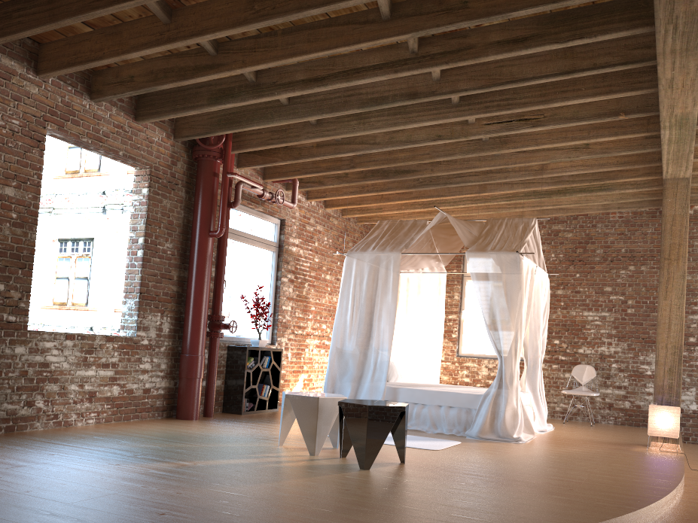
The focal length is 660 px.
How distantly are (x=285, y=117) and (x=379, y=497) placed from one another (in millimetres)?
4222

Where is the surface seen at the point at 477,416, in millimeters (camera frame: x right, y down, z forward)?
(1450, 1735, 7290)

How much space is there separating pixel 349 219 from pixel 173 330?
15.3ft

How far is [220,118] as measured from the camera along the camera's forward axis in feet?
23.9

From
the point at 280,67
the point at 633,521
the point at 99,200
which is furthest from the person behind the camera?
the point at 99,200

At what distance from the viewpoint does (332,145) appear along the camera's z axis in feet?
26.2

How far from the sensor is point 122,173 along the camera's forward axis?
21984 mm

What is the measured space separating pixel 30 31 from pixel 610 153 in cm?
597

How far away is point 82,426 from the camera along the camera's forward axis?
20.7ft

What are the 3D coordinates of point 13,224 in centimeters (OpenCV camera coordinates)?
(-284, -31, 575)

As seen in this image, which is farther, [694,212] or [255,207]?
[694,212]

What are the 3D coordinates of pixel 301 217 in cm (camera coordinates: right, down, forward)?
(-71, -65, 1001)

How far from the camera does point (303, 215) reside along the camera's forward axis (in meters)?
10.1

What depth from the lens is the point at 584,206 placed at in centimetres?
1059

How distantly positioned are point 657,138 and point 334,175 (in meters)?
4.09

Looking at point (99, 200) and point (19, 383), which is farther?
point (99, 200)

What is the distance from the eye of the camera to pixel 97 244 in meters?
22.1

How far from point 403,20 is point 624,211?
6.62m

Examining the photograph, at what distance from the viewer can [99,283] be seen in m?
21.9

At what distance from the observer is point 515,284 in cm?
743

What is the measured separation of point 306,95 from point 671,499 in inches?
193

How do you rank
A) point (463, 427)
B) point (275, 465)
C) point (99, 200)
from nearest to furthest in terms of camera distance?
point (275, 465) → point (463, 427) → point (99, 200)

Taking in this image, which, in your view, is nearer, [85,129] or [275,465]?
[275,465]
